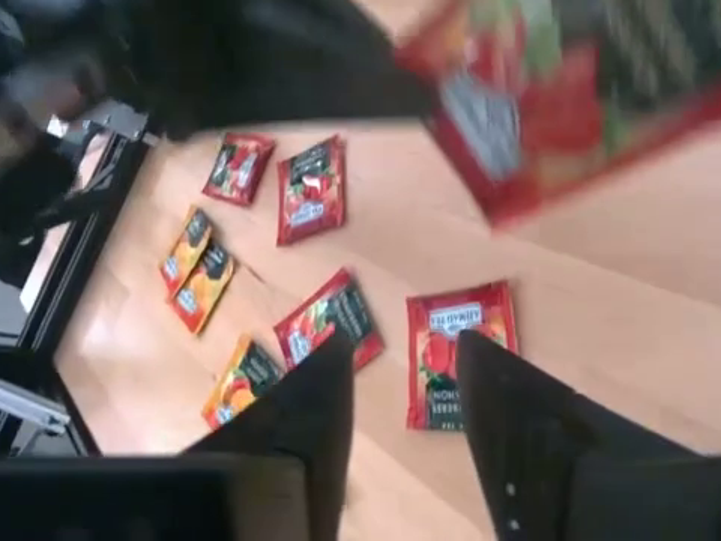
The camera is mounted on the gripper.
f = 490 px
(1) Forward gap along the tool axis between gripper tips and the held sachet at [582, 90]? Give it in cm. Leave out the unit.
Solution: 3.3
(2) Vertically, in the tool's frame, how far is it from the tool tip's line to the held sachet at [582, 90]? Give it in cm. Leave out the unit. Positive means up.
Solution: +5.4
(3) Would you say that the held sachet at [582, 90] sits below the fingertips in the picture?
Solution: no
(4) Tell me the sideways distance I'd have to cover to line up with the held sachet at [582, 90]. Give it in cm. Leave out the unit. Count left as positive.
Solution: -4.2
